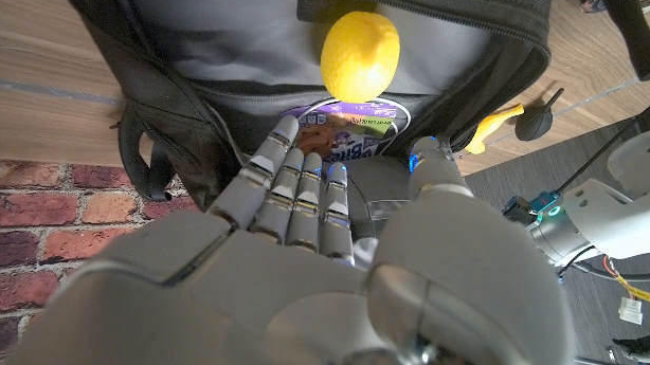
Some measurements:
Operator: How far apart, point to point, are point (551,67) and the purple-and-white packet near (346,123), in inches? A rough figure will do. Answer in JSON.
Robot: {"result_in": 13}
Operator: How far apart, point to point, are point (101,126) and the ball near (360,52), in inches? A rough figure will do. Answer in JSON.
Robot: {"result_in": 17}
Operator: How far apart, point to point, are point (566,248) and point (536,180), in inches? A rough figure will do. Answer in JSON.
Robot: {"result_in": 60}
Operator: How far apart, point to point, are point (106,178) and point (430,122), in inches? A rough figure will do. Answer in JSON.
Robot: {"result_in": 26}
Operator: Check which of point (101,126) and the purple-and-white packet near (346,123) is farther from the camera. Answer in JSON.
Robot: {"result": "point (101,126)"}
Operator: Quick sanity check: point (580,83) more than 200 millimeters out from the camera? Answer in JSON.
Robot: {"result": true}
